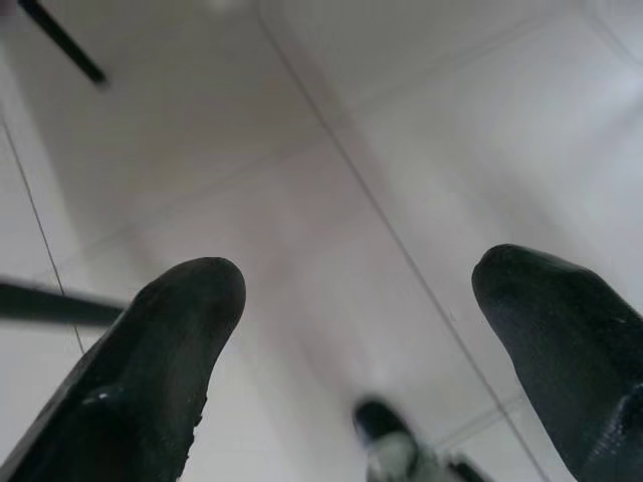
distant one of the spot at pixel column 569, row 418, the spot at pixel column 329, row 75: the spot at pixel column 329, row 75
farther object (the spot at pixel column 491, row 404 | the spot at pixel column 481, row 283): the spot at pixel column 491, row 404
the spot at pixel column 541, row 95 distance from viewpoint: 81.1 cm
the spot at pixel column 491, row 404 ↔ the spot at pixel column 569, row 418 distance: 62.5 cm
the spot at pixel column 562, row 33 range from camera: 84.2 cm
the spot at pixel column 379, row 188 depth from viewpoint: 74.2 cm
